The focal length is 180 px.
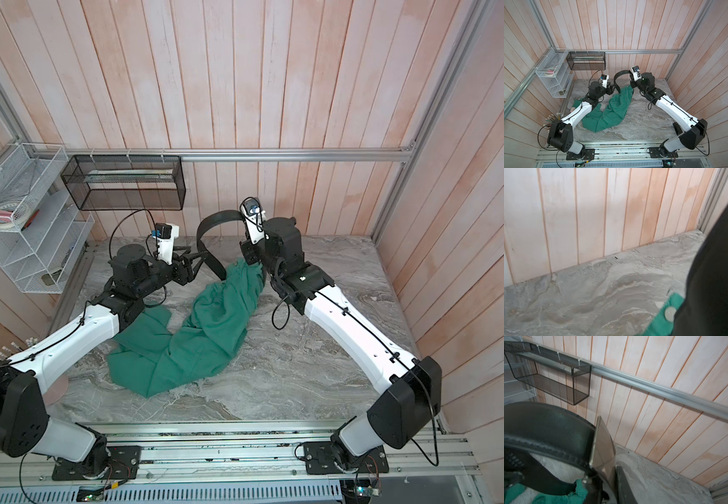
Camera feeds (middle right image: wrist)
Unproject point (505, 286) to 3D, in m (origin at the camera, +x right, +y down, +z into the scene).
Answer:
(-0.234, 0.070, 0.480)

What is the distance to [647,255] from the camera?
58.8cm

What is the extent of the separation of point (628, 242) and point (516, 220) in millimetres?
294

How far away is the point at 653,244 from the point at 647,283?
176 mm

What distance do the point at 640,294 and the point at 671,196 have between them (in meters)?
0.31

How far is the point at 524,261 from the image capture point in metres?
0.47

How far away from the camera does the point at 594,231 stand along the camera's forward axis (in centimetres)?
51.2

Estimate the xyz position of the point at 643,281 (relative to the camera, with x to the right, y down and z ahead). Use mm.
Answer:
(79, 77, 512)

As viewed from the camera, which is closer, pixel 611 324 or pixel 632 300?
pixel 611 324

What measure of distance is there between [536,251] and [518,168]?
174mm

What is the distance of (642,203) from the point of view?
53.1 cm

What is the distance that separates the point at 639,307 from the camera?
45.4cm

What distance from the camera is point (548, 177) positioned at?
39.2cm

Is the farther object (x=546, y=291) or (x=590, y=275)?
(x=590, y=275)

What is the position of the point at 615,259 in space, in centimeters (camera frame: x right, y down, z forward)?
(0.3, 2.2, 56.6)

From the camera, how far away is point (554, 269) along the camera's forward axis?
1.703 feet

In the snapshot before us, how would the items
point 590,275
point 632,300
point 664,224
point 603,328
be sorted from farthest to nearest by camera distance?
point 664,224
point 590,275
point 632,300
point 603,328

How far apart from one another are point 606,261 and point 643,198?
203 millimetres

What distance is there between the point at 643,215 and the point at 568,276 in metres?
0.26

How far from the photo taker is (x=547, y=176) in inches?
15.30

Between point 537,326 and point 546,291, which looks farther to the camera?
point 546,291

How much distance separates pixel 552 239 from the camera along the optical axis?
0.47 meters

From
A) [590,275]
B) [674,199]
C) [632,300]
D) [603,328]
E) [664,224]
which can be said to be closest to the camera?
[603,328]
